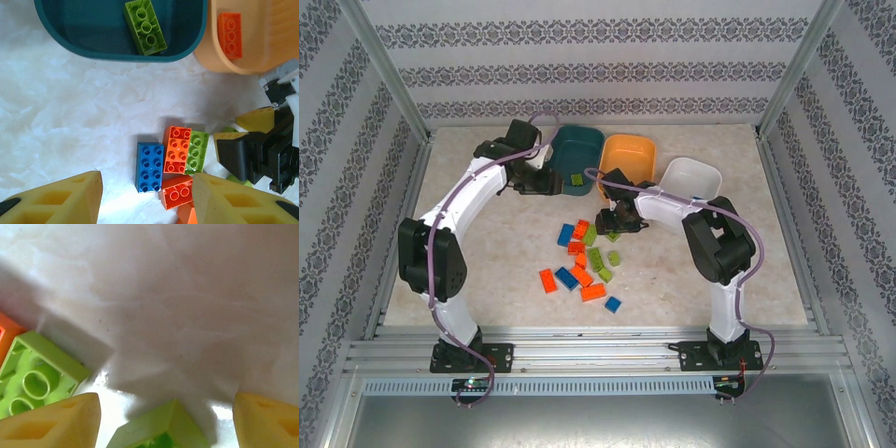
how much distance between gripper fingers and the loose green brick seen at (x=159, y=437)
14 mm.
